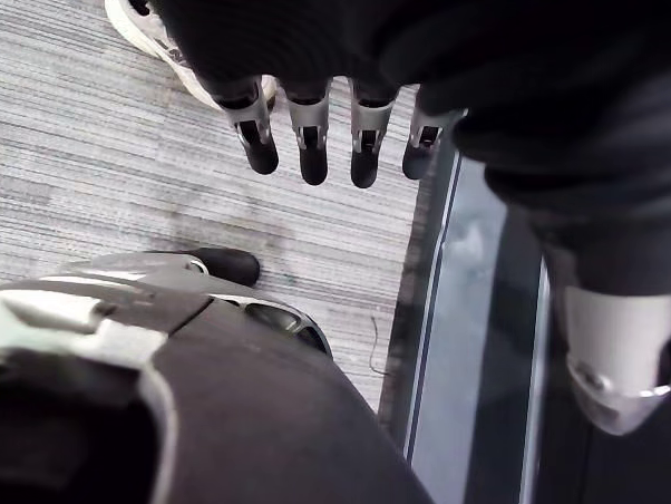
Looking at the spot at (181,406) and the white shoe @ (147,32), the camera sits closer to the spot at (181,406).
